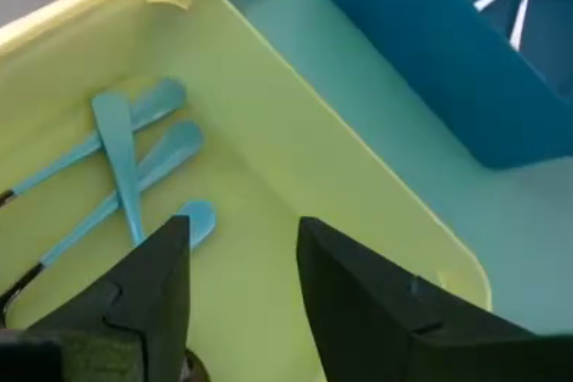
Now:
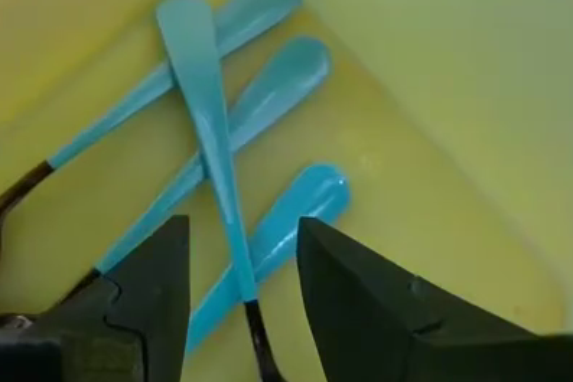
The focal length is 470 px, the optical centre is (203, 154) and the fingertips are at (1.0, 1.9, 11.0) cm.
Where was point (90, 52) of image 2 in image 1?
[46, 121]
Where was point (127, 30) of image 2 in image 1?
[70, 111]
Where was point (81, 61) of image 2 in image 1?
[39, 126]
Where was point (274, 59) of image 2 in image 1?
[169, 134]
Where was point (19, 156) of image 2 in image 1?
out of view
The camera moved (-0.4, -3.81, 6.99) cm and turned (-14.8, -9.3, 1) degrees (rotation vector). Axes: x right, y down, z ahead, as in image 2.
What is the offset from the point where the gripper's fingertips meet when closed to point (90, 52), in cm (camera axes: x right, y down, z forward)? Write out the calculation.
Match in image 1: (46, 121)
Lens distortion: small
Corrected for the turn = (46, 121) rotated by (14.8, 9.3, -1) degrees = (120, 0)
Disparity in y = 0 - 52 = -52 px
Pixels from centre = 0 - 154 = -154 px
Depth = (focal length * move down - pixels from centre * move ahead) / disparity = (470 * (-3.81) - (-154) * 6.99) / (-52) = (-1790.7 - (-1076.46)) / (-52) = -714.24 / (-52) = 13.7 cm
Right of the camera = (x - centre x) * depth / focal length = (90 - 203) * 13.7 / 470 = -3.3 cm
Down from the camera = (y - centre y) * depth / focal length = (52 - 154) * 13.7 / 470 = -3.0 cm
Offset = (right, down, depth) - fingertips = (-3.3, -3.0, 13.7) - (1.0, 1.9, 11.0) = (-4.3, -4.9, 2.7) cm
Would the fingertips close on that exact spot? no
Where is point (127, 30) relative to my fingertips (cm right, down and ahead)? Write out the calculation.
Match in image 1: (70, 111)
Lens distortion: small
Corrected for the turn = (70, 111) rotated by (14.8, 9.3, -1) degrees = (143, -12)
Disparity in y = -12 - 30 = -42 px
Pixels from centre = -12 - 154 = -166 px
Depth = (focal length * move down - pixels from centre * move ahead) / disparity = (470 * (-3.81) - (-166) * 6.99) / (-42) = (-1790.7 - (-1160.34)) / (-42) = -630.36 / (-42) = 15.0 cm
Right of the camera = (x - centre x) * depth / focal length = (127 - 203) * 15.0 / 470 = -2.4 cm
Down from the camera = (y - centre y) * depth / focal length = (30 - 154) * 15.0 / 470 = -4.0 cm
Offset = (right, down, depth) - fingertips = (-2.4, -4.0, 15.0) - (1.0, 1.9, 11.0) = (-3.4, -5.9, 4.0) cm
Would the fingertips close on that exact spot? no
